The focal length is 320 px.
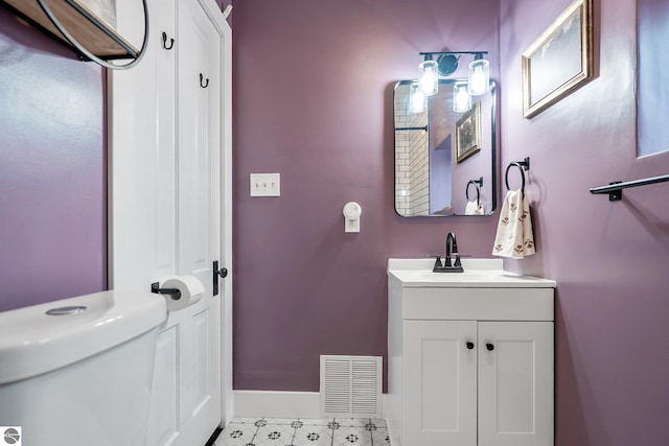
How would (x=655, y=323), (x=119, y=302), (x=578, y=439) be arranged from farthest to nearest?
(x=578, y=439)
(x=655, y=323)
(x=119, y=302)

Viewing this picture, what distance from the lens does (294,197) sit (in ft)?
5.75

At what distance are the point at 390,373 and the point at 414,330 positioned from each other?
0.50 m

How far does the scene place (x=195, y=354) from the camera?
4.61 feet

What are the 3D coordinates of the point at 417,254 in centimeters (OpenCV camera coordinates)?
(46, 17, 174)

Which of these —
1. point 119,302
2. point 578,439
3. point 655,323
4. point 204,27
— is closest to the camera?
point 119,302

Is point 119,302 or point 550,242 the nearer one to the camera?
point 119,302

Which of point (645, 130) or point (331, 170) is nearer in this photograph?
point (645, 130)

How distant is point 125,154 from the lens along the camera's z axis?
3.05 ft

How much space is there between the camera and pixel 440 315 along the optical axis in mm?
1282

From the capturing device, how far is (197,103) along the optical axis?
4.73 ft

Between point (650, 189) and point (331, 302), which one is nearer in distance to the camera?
point (650, 189)

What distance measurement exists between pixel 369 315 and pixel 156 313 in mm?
1250

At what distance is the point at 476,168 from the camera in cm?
174

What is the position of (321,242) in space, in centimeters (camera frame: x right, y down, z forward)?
(-7, 11, 175)

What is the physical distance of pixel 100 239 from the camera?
858mm

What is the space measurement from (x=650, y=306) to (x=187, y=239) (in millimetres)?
1558

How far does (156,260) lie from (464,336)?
1.20m

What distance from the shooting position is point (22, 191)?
65 centimetres

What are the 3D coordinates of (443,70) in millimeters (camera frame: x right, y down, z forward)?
(596, -833, 1729)

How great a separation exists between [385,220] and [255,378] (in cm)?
113

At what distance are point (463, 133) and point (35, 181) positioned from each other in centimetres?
176

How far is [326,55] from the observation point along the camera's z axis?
5.76ft
